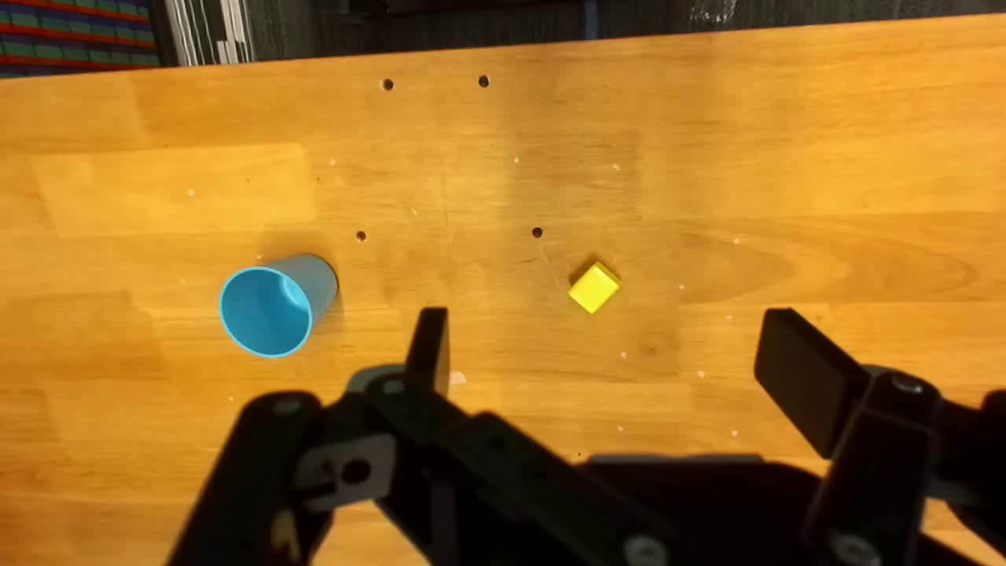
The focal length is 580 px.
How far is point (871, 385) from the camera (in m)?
0.118
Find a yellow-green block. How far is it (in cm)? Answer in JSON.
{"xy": [599, 284], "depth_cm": 48.7}
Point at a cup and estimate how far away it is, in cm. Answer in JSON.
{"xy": [277, 295], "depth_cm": 52.9}
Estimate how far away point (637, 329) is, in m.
0.513
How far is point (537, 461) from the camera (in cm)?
8.6
